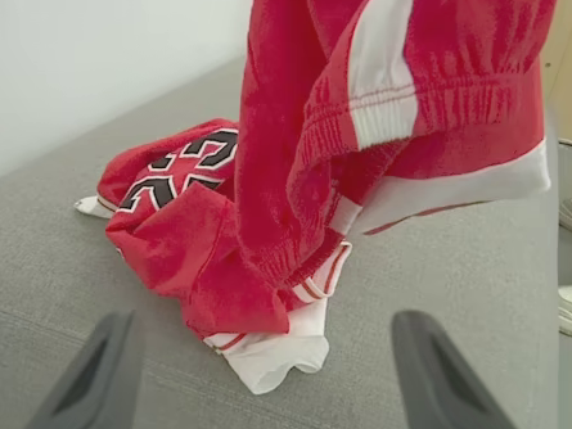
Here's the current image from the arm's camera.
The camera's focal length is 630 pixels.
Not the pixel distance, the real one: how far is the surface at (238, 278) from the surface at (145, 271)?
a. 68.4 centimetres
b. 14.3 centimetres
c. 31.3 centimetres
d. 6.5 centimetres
d.
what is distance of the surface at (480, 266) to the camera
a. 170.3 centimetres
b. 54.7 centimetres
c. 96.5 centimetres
b.
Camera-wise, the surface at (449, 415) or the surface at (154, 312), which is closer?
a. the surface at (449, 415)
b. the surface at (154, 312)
a.
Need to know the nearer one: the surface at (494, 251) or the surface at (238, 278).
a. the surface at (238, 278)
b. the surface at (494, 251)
a.
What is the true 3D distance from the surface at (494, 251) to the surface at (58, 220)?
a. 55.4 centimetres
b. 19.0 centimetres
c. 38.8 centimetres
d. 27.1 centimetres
c.
